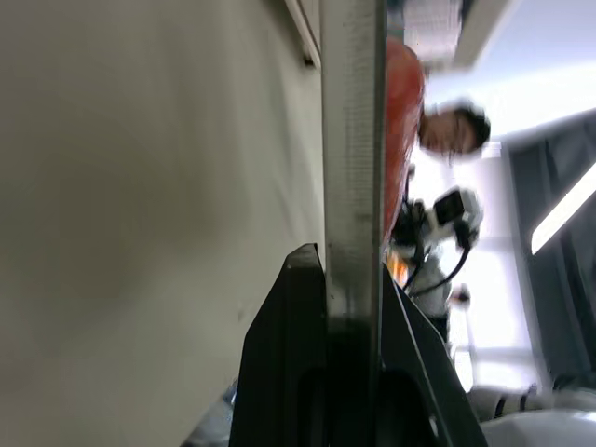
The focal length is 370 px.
Between the point at 328,70 and the point at 356,241, what's the distance (centimeters)?
=> 2.5
Compare the depth of the point at 367,224 and the point at 288,267. Which is farther?
=> point at 288,267
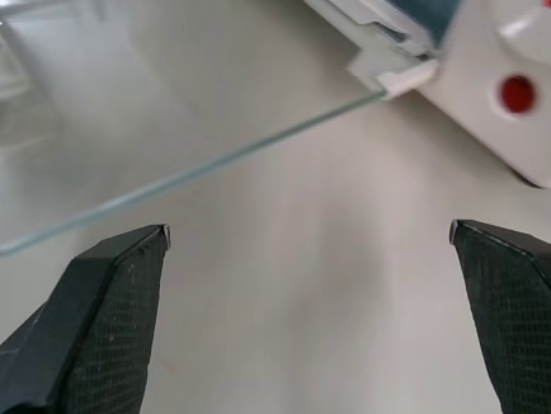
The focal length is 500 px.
Between the point at 550,133 and the point at 542,43, what's the distance (centimeters)?
=> 3.4
Compare the depth of the point at 509,51 and the point at 64,349. Which is farther?
=> point at 509,51
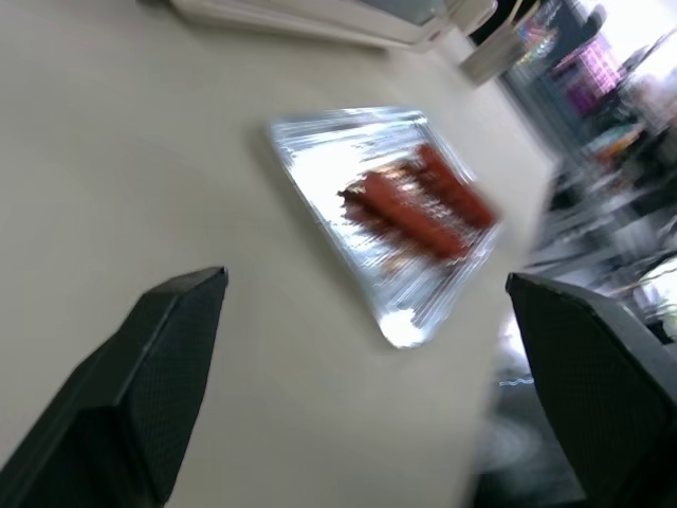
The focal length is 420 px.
Between the point at 143,437 and the point at 314,213, what's the distance (centimeters)?
=> 15.8
Compare the depth of the point at 457,177 and the point at 311,266. Which is farther?
=> point at 457,177
